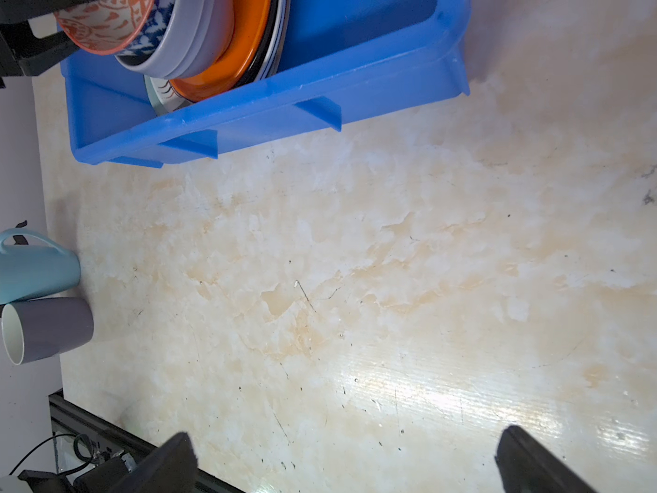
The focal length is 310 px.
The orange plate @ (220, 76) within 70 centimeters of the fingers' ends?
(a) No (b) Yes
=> b
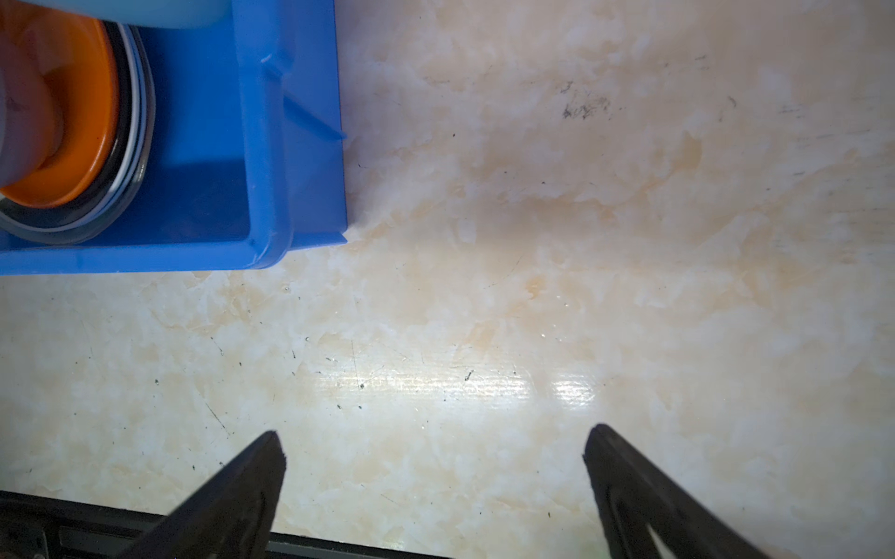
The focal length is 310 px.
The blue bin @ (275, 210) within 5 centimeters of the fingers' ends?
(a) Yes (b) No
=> b
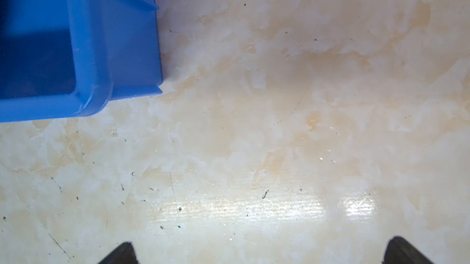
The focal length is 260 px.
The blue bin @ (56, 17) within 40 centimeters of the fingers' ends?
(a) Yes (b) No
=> a
